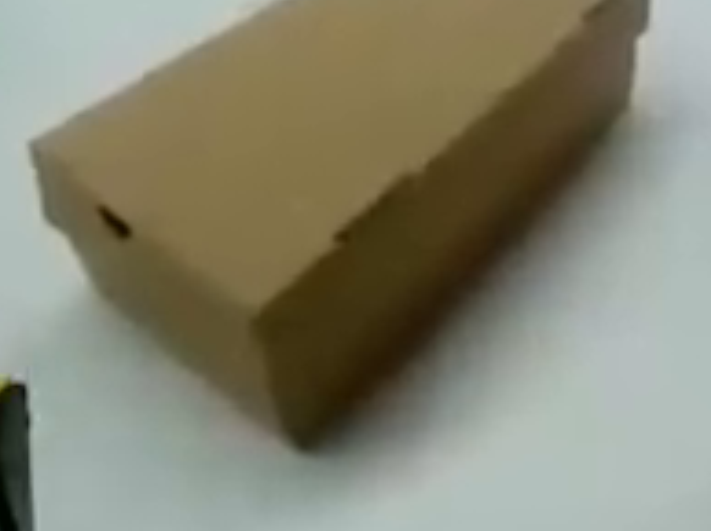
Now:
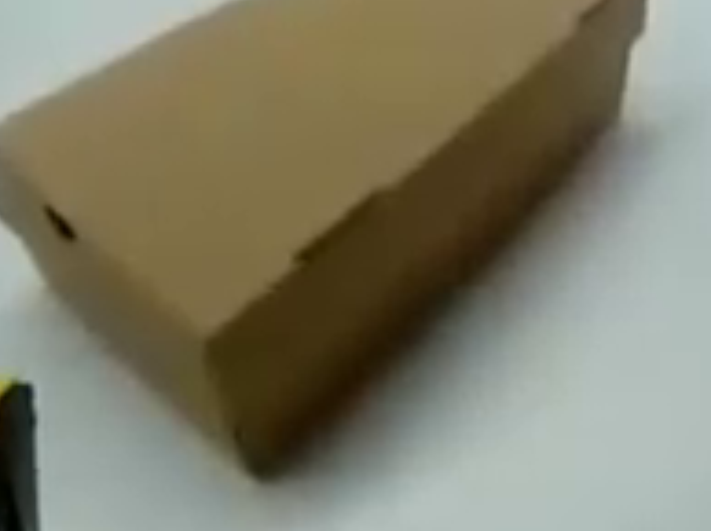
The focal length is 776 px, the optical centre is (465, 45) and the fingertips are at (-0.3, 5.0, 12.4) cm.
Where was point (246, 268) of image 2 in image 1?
[290, 249]
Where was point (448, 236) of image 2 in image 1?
[473, 219]
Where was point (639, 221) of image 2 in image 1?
[651, 205]
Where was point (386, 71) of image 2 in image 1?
[408, 70]
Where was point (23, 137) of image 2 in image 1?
[72, 145]
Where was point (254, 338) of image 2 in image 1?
[298, 315]
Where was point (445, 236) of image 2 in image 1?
[469, 219]
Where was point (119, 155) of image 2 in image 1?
[163, 157]
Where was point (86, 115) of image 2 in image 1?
[128, 123]
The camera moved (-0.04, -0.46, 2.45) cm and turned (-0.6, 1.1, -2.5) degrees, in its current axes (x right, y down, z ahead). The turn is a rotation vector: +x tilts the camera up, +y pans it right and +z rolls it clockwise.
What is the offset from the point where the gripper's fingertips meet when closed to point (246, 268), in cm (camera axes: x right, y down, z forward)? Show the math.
In image 1: (290, 249)
Lens distortion: too large to triangulate
Estimated depth ≈ 22.1 cm
Right of the camera ≈ -6.6 cm
Down from the camera ≈ 6.8 cm
From the fingertips = (right, down, depth) − fingertips = (-6.6, 6.8, 22.1) − (-0.3, 5.0, 12.4) = (-6.3, 1.8, 9.7) cm
Would closing now pinch that exact spot? no
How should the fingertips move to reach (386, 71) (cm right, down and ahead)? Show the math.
In image 1: (408, 70)
Lens distortion: small
With the camera's turn undone = (408, 70) rotated by (0.6, -1.1, 2.5) degrees = (392, 59)
Disparity in y = 59 − 71 = -12 px
Pixels from centre = 59 − 45 = 14 px
Depth = (focal length × move down − pixels from centre × move ahead) / disparity = (776 × (-0.46) − 14 × 2.45) / (-12) = (-356.96 − 34.3) / (-12) = -391.26 / (-12) = 32.6 cm
Right of the camera = (x − centre x) × depth / focal length = (386 − 465) × 32.6 / 776 = -3.3 cm
Down from the camera = (y − centre y) × depth / focal length = (71 − 45) × 32.6 / 776 = 1.1 cm
From the fingertips = (right, down, depth) − fingertips = (-3.3, 1.1, 32.6) − (-0.3, 5.0, 12.4) = (-3.0, -3.9, 20.2) cm
Would closing now pinch that exact spot? no
